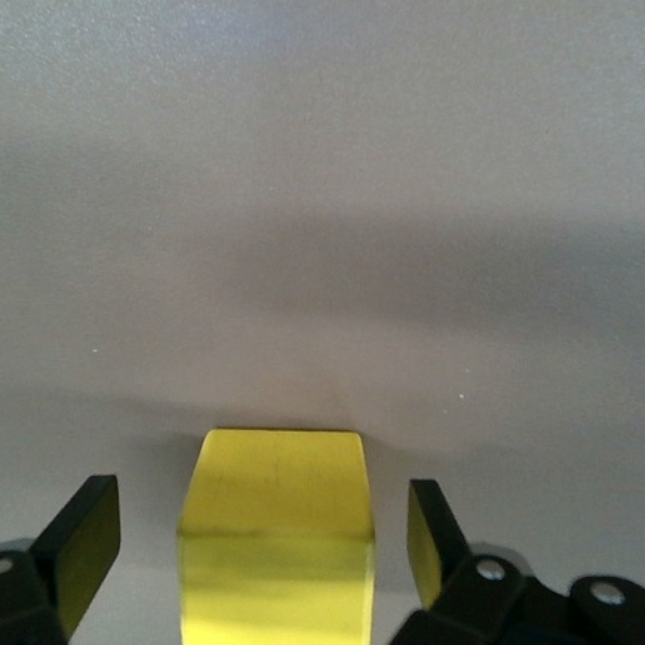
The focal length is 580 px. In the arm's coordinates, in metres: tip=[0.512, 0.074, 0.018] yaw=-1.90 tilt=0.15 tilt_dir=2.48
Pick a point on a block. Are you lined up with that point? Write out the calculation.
Block: pixel (275, 533)
Where the gripper would land: (268, 500)
Offset right in the picture ≈ 0.005 m
Offset up in the picture ≈ 0.008 m (as if seen from straight overhead; perspective puts the point's pixel below the landing spot)
Picture right, in the arm's axes = (cos(yaw), sin(yaw)) = (cos(-1.90), sin(-1.90)) = (-0.323, -0.946)
Picture up, in the arm's axes = (-sin(yaw), cos(yaw)) = (0.946, -0.323)
Move = offset right × picture right + offset up × picture up = 0.005 × (-0.323, -0.946) + 0.008 × (0.946, -0.323) = (0.006, -0.007) m
Goal = tip + move = (0.512, 0.074) + (0.006, -0.007) = (0.518, 0.067) m
Distance to move = √(0.006² + (-0.007)²) = 0.009 m
Lined up (within 0.02 m)? 0.009 < 0.02, so yes
